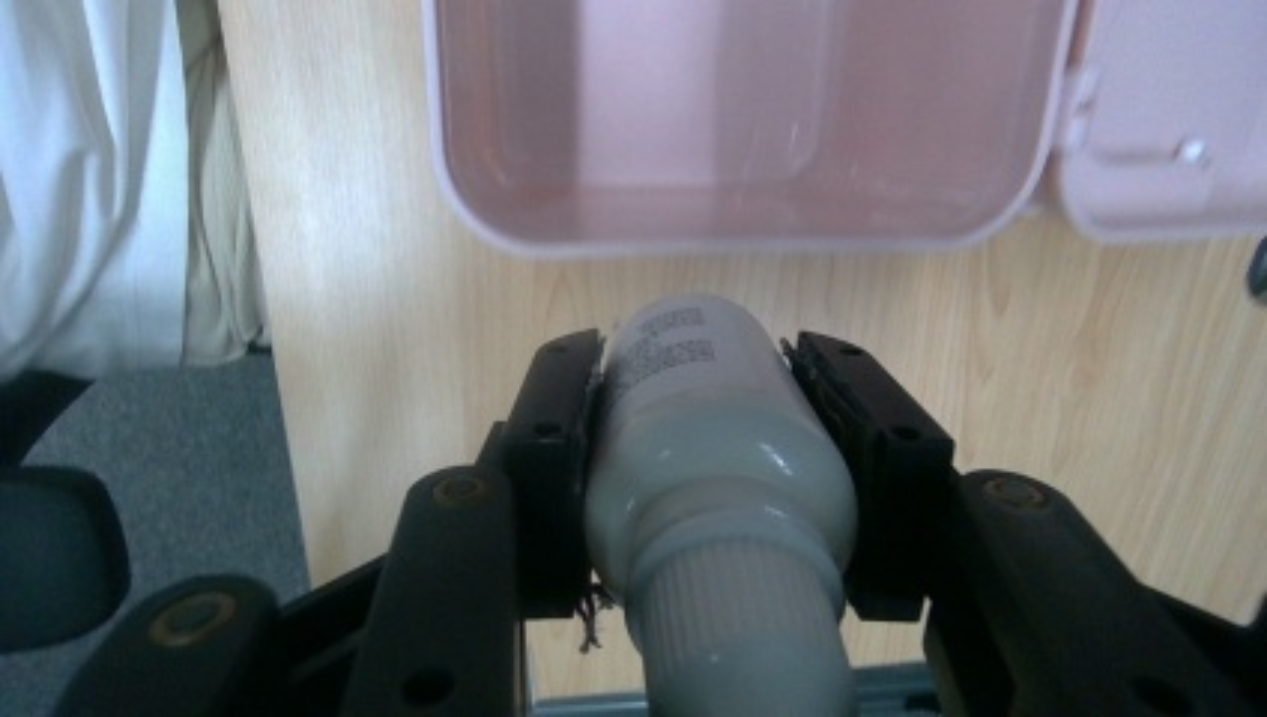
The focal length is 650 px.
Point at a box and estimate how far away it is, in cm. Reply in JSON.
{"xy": [658, 126], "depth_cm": 27.5}
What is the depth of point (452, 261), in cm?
28.1
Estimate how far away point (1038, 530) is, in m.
0.064
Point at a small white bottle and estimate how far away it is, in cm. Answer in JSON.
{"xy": [718, 500], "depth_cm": 6.6}
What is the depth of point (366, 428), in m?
0.300
